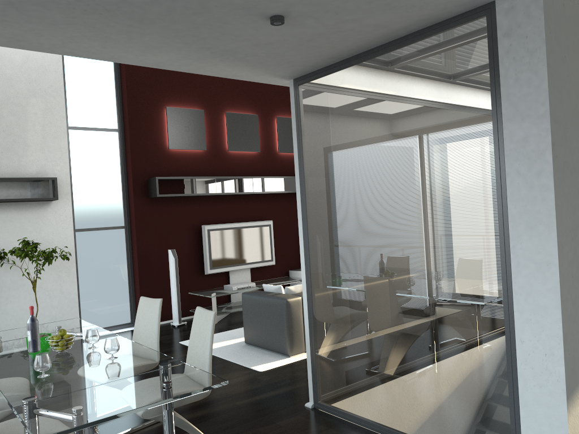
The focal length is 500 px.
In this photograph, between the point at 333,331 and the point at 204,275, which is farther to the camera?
the point at 204,275

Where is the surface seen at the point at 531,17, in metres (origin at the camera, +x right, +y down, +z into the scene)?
(1.25, -1.03, 2.59)

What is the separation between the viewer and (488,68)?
9.18 feet

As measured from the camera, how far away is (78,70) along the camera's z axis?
24.3ft

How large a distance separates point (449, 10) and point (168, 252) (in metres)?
5.82

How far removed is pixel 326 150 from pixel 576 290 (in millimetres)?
1935

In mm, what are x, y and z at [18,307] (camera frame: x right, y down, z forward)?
(-3582, 1199, 6624)

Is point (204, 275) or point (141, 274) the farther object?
point (204, 275)

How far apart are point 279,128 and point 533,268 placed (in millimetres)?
7164

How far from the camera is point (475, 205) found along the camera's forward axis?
2.90 m

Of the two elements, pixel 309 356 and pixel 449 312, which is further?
pixel 309 356

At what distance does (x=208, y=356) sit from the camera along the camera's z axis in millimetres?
3397

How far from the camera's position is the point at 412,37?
317cm

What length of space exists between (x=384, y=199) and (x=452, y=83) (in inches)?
34.1

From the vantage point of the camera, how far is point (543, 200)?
2.59m

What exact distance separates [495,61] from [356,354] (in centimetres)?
220

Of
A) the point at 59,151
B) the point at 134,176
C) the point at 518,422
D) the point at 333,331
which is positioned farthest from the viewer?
the point at 134,176

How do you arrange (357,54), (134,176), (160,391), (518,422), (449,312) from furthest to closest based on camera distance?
(134,176), (357,54), (449,312), (518,422), (160,391)

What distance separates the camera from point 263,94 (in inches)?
365

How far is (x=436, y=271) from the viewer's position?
313cm

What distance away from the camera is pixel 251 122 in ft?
29.5

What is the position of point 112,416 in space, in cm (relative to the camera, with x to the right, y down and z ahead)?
(-81, 91, 229)

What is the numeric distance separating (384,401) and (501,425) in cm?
87
